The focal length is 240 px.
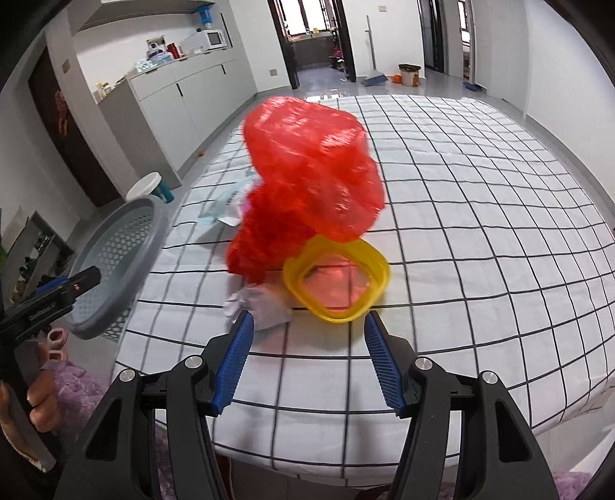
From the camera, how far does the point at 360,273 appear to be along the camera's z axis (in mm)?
191

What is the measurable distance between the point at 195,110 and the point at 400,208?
1.843m

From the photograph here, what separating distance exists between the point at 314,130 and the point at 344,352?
0.482 ft

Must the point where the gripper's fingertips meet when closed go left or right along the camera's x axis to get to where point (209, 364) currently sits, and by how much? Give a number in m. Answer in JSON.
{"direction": "left", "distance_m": 0.038}

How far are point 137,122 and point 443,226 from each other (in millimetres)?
1554

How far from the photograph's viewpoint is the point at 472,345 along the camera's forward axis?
5.24 inches

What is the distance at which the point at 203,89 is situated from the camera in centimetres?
139.8

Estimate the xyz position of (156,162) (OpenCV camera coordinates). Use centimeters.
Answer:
(-97.4, -63.4, 117.9)

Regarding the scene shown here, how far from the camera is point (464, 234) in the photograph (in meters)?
0.191

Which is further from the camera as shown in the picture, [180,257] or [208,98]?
[208,98]

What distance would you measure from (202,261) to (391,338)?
0.208 metres

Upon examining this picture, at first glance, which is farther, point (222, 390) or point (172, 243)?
point (172, 243)

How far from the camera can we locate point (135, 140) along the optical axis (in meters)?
1.025

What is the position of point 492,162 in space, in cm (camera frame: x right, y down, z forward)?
(27.7, -15.1, 25.3)

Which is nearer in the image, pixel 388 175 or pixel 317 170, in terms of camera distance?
pixel 317 170

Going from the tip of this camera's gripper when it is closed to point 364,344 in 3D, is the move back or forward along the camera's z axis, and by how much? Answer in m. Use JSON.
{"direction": "forward", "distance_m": 0.026}

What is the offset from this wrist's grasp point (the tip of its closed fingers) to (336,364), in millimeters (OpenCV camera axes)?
(18, 33, 21)

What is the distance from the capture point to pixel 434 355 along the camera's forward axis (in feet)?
0.452

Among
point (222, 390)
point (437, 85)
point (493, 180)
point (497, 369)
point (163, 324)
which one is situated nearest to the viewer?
point (222, 390)

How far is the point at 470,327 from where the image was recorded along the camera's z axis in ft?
0.464

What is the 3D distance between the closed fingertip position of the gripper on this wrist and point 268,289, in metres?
0.052

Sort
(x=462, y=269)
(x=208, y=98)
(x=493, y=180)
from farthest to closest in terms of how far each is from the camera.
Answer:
(x=208, y=98) > (x=493, y=180) > (x=462, y=269)

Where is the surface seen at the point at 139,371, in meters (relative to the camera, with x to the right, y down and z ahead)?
(-0.161, 0.104, 0.164)

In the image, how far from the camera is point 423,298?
165 mm

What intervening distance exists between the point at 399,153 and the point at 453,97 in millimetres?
2588

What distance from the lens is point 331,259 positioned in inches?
8.02

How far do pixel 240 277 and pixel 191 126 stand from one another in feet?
5.675
